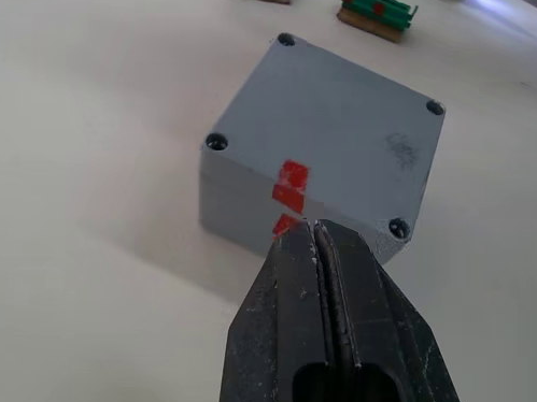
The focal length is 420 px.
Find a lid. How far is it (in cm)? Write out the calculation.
Position in the image: (329, 141)
Edges: (239, 92), (426, 179)
Span in pixels = √((426 - 239)² + (179 - 92)²) = 206 px
Actual span ≈ 7.5 cm
Depth = focal length · actual span / span in pixels = 420 · 7.5 / 206 = 15.3 cm
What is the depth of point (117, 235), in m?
0.179
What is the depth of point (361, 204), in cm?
14.2
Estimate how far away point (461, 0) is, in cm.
32.2
